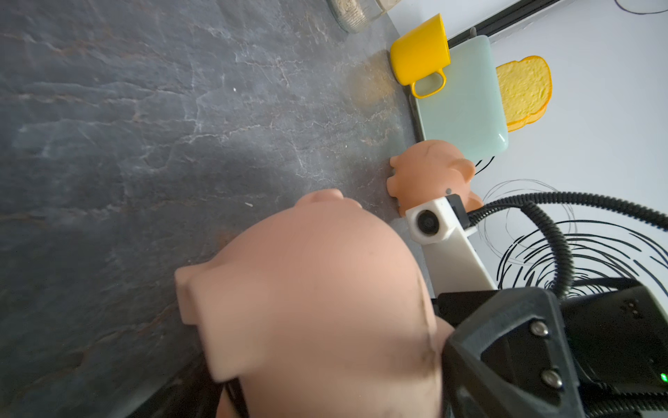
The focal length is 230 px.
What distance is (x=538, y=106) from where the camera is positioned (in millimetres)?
446

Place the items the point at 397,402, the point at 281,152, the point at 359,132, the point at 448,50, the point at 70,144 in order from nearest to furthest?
the point at 397,402, the point at 70,144, the point at 281,152, the point at 359,132, the point at 448,50

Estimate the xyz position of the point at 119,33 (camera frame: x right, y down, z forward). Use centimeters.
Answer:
(-9.8, -7.7, 10.7)

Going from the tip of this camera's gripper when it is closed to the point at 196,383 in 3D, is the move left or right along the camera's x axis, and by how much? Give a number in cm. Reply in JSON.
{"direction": "left", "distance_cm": 4.2}

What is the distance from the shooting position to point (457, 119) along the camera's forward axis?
0.479m

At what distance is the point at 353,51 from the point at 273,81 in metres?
0.195

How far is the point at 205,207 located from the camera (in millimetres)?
127

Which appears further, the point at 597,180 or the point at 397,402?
the point at 597,180

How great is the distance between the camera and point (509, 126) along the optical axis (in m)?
0.478

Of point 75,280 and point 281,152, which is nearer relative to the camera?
point 75,280

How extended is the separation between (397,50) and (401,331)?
511mm

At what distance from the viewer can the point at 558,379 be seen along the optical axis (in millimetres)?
114

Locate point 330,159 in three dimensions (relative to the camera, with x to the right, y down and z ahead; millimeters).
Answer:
(-1, -49, 235)

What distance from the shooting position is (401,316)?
73mm

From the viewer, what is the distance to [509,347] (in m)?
0.130

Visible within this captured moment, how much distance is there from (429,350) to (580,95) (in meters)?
0.770

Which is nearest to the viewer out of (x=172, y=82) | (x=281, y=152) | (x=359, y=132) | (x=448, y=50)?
(x=172, y=82)

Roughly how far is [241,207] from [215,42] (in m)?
0.100

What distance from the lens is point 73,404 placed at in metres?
0.079

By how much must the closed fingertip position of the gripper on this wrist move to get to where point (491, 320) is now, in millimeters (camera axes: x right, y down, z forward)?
(77, -1, 17)

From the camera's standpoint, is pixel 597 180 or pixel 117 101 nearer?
pixel 117 101

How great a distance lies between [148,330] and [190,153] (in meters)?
0.080

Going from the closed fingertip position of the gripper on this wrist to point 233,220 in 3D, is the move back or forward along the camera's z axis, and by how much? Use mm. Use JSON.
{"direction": "forward", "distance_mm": 44}

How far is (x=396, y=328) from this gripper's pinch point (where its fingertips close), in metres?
0.035

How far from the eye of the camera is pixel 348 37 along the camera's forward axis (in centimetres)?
31.9

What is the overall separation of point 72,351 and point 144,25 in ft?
0.449

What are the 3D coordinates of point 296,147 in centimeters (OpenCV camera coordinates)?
(-2.9, -5.0, 19.6)
